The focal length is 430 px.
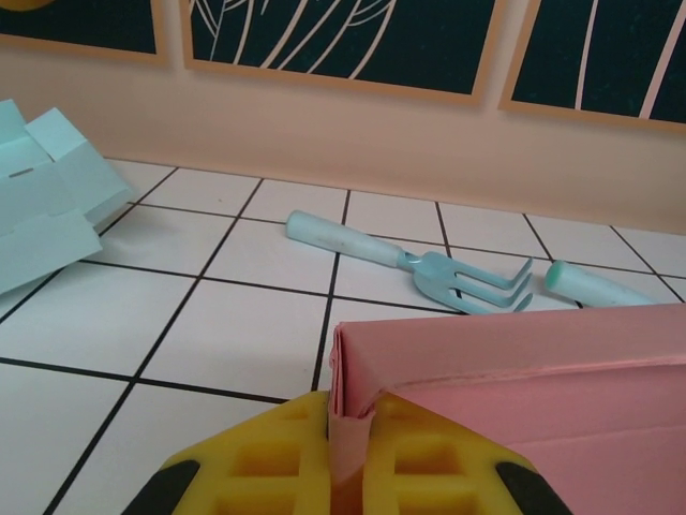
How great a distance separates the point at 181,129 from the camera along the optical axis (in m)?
0.503

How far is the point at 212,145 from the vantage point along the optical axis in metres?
0.510

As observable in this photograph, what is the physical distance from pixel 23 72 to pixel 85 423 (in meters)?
0.472

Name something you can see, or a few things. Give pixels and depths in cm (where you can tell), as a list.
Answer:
- matching trowel handle (600, 287): 31.7 cm
- pink paper box (516, 397)
- pale blue garden fork (418, 269): 34.4 cm

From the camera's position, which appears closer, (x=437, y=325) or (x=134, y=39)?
(x=437, y=325)

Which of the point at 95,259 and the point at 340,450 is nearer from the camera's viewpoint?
the point at 340,450

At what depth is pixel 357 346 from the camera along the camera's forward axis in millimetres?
87

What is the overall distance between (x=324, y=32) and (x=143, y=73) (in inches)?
8.30

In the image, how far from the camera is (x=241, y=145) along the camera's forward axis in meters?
0.506

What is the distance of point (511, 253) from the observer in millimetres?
398

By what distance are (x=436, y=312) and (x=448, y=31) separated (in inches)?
11.70

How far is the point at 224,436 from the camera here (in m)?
0.072

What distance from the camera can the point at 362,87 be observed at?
0.462 m

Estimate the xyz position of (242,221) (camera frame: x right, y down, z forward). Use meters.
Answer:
(-0.092, -0.036, 0.397)

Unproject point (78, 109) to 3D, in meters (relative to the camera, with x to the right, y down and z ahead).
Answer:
(-0.314, -0.179, 0.502)

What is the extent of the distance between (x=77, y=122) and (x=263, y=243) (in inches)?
12.84

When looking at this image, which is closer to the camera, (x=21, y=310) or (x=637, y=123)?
(x=21, y=310)

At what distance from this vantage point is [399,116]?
47.4 cm
